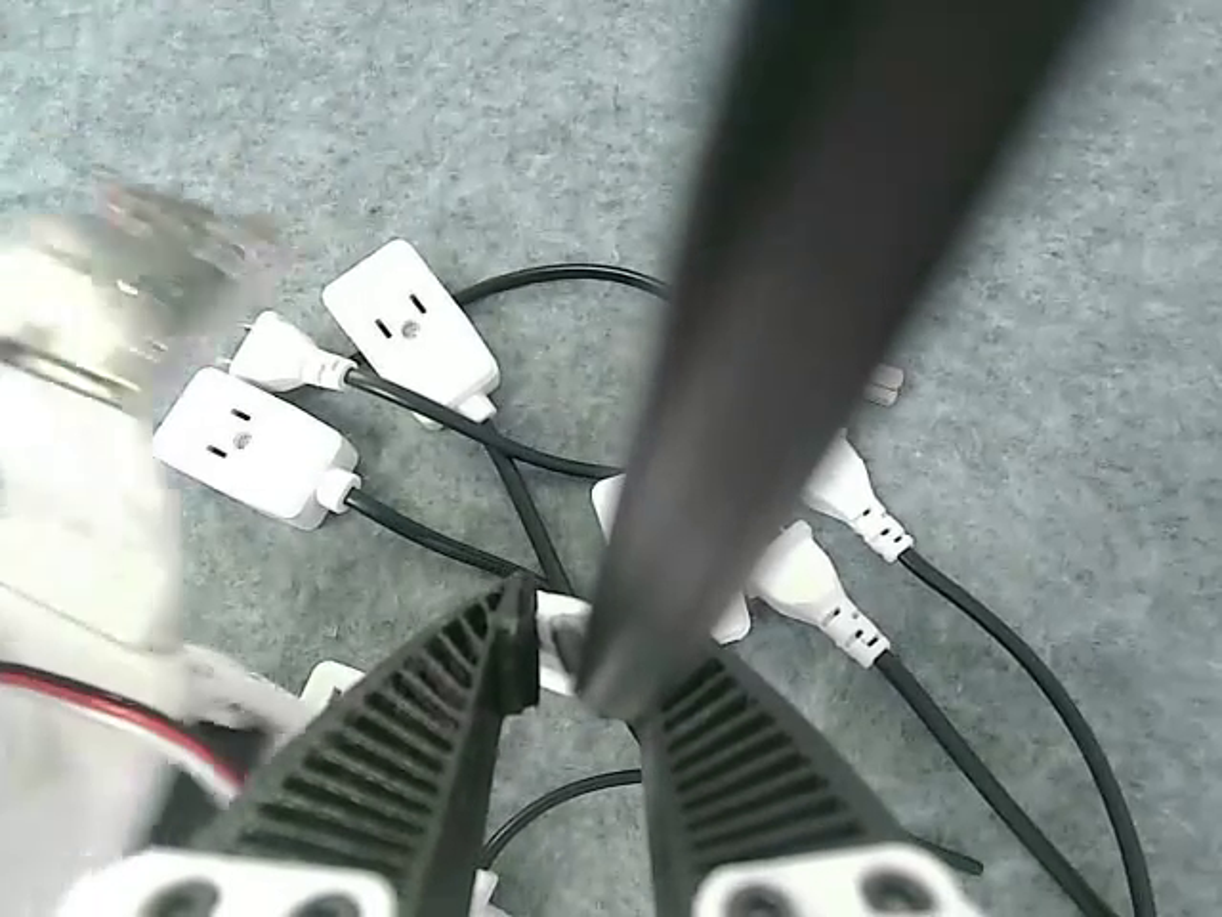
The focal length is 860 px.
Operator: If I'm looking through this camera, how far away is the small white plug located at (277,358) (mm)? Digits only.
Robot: 249
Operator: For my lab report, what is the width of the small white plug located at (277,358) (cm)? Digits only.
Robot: 1.8
